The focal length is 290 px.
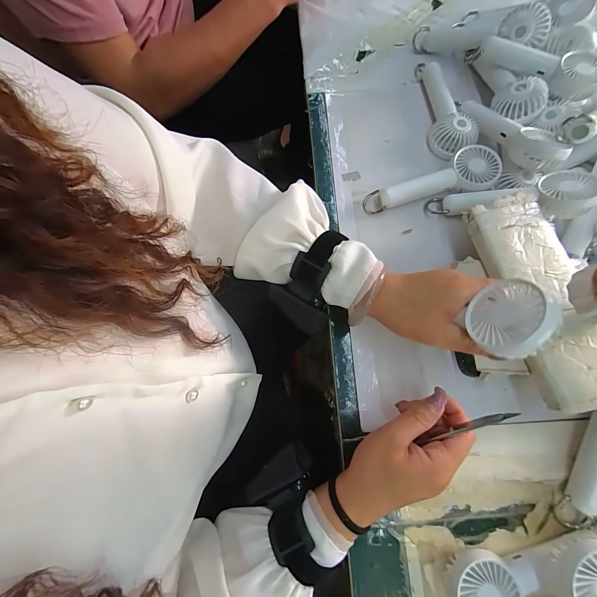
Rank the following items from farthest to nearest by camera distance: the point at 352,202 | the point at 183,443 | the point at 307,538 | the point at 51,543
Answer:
the point at 352,202
the point at 307,538
the point at 183,443
the point at 51,543

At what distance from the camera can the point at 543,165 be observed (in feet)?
1.082

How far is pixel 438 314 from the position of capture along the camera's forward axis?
245 millimetres

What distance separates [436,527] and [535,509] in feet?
0.319

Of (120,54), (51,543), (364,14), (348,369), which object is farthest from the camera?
(364,14)

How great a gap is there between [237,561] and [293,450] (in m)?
0.097

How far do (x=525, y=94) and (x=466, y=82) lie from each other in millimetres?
109

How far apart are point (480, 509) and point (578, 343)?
0.181 metres

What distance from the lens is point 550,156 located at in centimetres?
31.9

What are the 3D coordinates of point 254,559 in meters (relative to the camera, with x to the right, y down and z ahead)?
(-0.036, 0.218, 0.246)

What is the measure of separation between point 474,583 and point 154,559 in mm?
251

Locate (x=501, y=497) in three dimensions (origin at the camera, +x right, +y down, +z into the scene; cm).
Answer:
(19.6, 19.2, 28.3)

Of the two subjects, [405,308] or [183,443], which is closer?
[183,443]

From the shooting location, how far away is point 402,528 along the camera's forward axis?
10.93 inches

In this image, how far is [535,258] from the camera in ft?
0.966

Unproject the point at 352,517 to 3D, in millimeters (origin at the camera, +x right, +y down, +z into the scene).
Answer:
(43, 175, 235)

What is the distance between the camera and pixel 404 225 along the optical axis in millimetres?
362

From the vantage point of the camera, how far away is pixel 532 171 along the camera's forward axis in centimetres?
34.2

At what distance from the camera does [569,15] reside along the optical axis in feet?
1.235

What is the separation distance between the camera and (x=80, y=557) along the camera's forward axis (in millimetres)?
156

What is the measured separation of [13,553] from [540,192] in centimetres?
49.3

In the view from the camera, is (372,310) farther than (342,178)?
No
